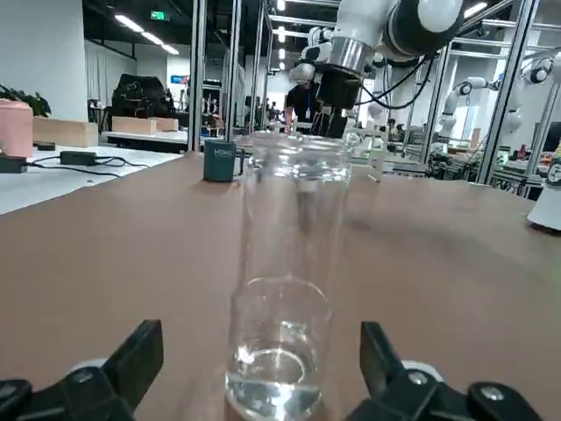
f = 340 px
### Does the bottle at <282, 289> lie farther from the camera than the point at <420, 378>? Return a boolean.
true

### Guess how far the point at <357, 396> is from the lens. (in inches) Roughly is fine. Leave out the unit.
9

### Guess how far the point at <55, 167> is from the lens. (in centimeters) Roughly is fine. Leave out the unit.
88

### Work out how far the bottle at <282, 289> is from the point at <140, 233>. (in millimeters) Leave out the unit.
352

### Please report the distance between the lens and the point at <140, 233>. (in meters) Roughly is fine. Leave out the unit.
0.46

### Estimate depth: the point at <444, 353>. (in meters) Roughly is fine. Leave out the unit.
0.27

